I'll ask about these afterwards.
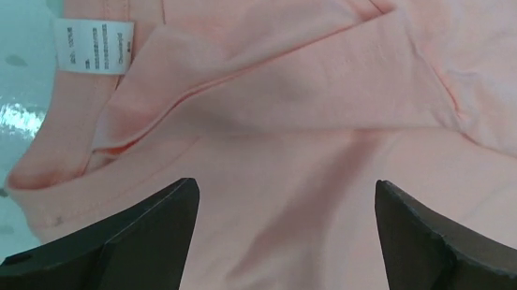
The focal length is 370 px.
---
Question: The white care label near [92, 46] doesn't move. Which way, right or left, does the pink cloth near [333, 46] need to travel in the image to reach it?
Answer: Left.

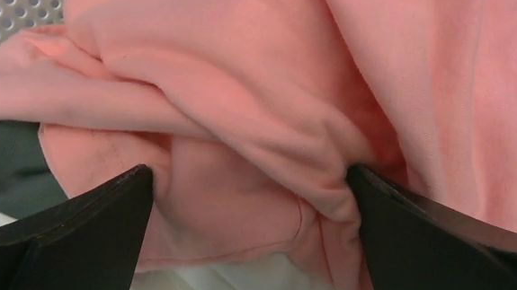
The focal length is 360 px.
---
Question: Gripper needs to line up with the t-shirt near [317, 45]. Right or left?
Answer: Right.

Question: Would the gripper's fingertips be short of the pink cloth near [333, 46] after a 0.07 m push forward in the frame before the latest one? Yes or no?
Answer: Yes.

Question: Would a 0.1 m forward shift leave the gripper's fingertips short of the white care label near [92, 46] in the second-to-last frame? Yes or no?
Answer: No.

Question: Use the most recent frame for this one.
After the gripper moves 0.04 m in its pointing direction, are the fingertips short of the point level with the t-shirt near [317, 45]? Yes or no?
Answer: No.

